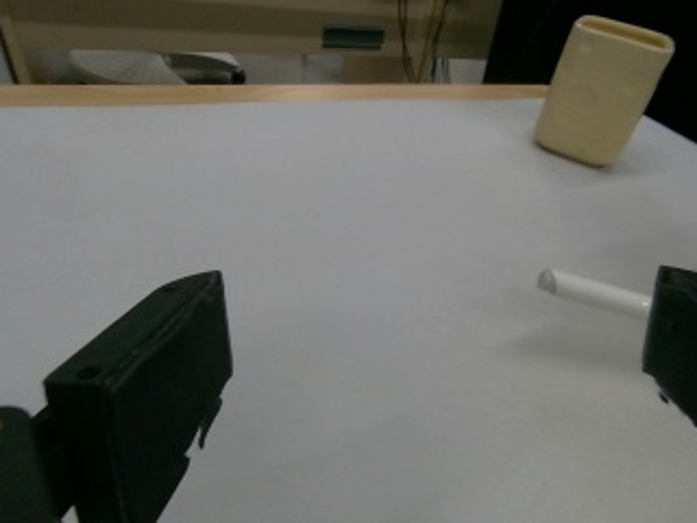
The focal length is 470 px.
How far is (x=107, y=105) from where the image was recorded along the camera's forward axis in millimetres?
401

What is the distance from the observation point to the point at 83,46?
1.26 meters

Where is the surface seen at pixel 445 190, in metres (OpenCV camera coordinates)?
(0.074, -0.054, 0.355)

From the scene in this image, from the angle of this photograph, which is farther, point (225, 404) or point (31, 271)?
point (31, 271)

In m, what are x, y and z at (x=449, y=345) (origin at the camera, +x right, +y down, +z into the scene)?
(0.051, 0.042, 0.234)

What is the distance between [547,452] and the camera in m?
0.19

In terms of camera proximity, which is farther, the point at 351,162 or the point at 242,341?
the point at 351,162

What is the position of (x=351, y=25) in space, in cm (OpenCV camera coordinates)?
(1.3, -73.8, 147.7)

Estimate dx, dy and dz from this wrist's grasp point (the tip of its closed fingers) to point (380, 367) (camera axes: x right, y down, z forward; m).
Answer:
(-0.004, 0.042, 0.107)

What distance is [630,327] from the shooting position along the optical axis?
0.856 ft

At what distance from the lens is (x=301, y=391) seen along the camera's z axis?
205mm

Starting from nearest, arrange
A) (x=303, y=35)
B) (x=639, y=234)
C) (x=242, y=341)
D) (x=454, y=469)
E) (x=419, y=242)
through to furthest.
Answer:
(x=454, y=469) < (x=242, y=341) < (x=419, y=242) < (x=639, y=234) < (x=303, y=35)

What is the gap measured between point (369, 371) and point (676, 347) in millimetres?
150

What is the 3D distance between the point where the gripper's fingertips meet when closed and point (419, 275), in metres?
0.16

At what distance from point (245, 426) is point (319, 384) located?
0.116 feet

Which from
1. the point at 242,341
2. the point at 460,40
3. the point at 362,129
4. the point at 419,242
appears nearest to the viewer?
the point at 242,341

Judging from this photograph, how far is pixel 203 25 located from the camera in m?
1.34

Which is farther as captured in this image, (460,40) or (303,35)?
(460,40)

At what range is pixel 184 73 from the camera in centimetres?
196.8

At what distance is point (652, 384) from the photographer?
0.23m

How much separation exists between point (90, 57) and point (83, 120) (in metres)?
1.45

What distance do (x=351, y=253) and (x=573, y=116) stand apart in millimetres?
263

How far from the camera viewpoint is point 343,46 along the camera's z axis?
1513mm

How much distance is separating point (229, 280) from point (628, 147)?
1.454ft

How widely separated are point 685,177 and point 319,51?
128.1 cm

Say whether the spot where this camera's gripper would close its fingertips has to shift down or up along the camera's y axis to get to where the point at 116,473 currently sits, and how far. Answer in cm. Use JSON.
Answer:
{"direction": "down", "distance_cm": 2.0}

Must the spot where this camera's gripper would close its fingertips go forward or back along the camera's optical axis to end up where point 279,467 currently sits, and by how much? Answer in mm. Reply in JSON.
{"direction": "forward", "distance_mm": 66}
